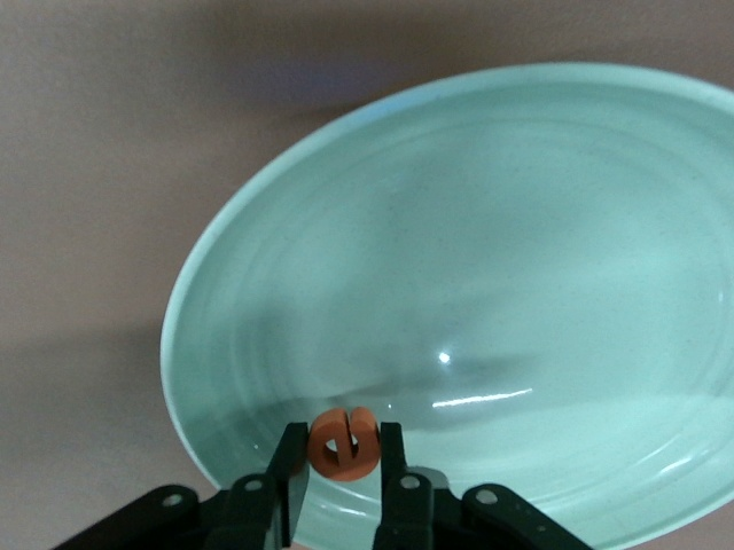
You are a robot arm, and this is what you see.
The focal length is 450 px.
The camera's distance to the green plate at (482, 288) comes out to 13.3 cm.
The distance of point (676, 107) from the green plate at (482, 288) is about 6.4 cm.
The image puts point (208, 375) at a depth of 13.4 cm.
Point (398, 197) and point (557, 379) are 8.9 cm apart.
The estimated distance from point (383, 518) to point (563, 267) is 8.4 cm.
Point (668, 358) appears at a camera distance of 14.6 cm.
